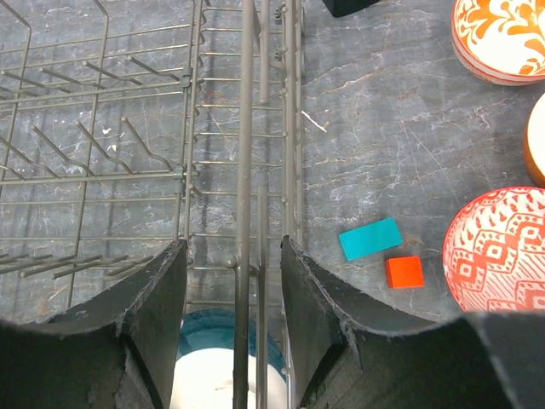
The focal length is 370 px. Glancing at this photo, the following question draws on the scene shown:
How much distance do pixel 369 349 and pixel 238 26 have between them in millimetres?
447

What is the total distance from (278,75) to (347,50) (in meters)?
0.08

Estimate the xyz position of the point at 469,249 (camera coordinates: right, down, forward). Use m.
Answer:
(0.168, 0.039, 0.332)

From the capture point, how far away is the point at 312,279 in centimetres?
10.0

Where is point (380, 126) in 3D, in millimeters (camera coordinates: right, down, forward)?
(107, -78, 381)

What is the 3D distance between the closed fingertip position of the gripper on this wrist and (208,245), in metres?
0.23

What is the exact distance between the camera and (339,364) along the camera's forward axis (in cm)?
6.3

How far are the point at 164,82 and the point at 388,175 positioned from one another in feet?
0.90

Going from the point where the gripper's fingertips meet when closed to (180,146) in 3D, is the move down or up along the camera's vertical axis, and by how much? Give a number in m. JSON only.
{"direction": "up", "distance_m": 0.082}

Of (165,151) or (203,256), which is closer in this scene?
(203,256)

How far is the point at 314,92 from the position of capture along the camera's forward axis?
399mm

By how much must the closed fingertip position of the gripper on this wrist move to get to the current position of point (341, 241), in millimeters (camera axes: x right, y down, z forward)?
(77, 16, 186)

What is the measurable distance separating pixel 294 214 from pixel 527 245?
0.649ft

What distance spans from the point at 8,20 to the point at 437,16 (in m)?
0.56

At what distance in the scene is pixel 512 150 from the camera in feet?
1.18

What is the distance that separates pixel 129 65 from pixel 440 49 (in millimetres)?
351

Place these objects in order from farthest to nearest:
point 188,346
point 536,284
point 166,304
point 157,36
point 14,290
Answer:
point 157,36, point 14,290, point 536,284, point 188,346, point 166,304

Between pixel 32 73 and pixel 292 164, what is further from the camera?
pixel 32 73

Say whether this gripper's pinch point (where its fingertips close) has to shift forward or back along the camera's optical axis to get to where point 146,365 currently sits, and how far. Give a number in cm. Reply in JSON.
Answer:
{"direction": "back", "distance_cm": 7.3}

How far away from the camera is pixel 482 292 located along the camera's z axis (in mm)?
324

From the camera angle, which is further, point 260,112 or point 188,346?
point 260,112

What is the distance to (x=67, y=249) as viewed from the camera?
15.47 inches

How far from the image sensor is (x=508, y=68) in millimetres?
363

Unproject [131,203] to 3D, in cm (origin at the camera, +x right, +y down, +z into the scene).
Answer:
(-15.7, -0.1, 39.6)

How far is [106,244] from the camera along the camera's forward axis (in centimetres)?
38.8

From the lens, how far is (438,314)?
334mm

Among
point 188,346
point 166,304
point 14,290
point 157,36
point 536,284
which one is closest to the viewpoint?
point 166,304
